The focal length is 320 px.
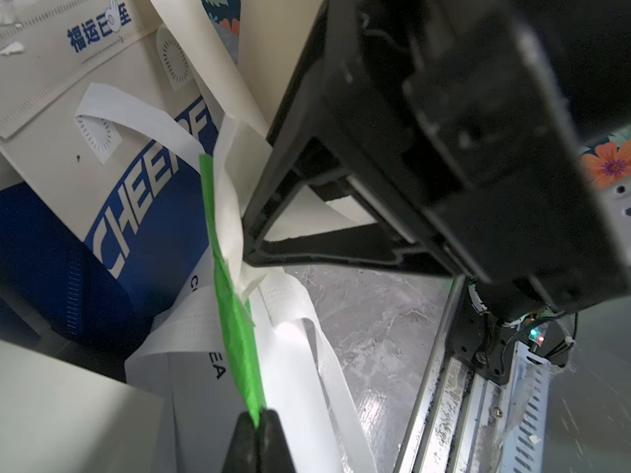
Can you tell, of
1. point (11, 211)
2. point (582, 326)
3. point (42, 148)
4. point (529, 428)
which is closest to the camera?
point (42, 148)

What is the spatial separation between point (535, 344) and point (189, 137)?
1.544 ft

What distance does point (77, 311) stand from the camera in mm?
211

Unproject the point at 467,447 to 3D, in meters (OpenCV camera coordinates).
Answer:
(0.151, 0.202, 0.349)

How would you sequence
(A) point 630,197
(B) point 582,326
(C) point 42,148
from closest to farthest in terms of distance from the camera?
(C) point 42,148 → (A) point 630,197 → (B) point 582,326

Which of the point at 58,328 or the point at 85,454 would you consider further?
the point at 58,328

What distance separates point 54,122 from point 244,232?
4.38 inches

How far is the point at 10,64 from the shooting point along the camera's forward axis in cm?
12.1

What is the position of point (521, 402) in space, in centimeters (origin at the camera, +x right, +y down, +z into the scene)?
(22.7, 17.6, 39.8)

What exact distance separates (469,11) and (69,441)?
0.556ft

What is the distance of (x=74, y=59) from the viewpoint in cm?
15.4

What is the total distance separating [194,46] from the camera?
0.202 metres

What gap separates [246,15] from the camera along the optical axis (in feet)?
0.862

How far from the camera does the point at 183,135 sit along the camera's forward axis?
205mm

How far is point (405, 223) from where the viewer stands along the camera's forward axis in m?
0.081

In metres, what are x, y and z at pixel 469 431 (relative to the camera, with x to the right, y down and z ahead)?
(0.157, 0.191, 0.359)

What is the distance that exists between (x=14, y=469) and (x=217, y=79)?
0.711 ft

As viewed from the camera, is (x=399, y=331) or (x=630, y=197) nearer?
(x=630, y=197)

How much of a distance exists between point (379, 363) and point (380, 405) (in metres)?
0.041

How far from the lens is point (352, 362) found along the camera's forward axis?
1.187 ft

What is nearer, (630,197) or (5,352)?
(5,352)

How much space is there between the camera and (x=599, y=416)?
420 millimetres

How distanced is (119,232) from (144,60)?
4.23 inches
